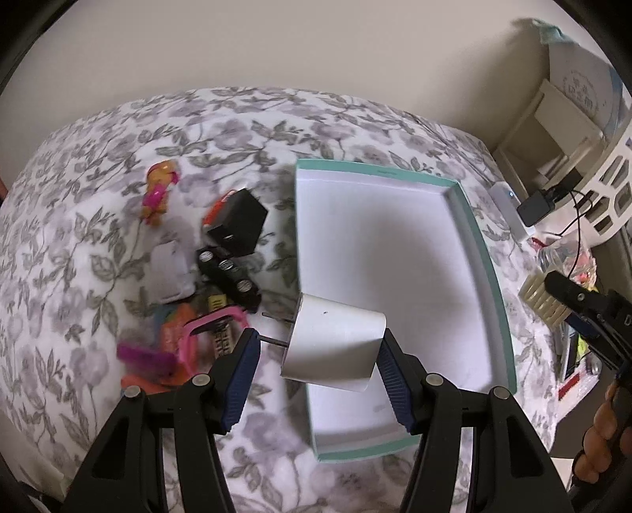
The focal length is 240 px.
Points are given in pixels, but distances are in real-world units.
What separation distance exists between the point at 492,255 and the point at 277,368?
323 mm

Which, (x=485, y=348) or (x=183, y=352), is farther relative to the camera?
(x=485, y=348)

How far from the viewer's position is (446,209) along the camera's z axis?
0.980 feet

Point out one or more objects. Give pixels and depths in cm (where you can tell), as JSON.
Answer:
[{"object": "floral cloth", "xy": [98, 251]}, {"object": "teal-rimmed white tray", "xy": [484, 251], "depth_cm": 24.8}, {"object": "black toy car", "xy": [229, 276], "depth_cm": 18.5}, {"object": "black block", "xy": [237, 226], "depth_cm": 19.8}, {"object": "white plug adapter", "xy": [333, 345], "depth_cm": 10.3}]

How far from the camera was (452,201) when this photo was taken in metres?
0.302

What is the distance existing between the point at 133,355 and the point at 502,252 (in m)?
0.476

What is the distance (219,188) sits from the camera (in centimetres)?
25.7

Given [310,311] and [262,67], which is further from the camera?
[262,67]

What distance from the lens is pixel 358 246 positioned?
0.248 metres

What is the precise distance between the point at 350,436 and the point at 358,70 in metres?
0.575

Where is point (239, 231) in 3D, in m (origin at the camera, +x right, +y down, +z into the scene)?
(-0.065, -0.034, 0.199)

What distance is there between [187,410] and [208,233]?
17.3 cm

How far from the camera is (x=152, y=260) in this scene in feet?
0.529

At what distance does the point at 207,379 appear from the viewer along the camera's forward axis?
0.073m

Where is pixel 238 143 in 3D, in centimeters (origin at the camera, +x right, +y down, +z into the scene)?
(-10.6, -17.7, 29.1)

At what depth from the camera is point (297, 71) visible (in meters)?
0.358

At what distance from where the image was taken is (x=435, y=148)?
368 millimetres

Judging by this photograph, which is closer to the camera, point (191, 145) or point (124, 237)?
point (124, 237)
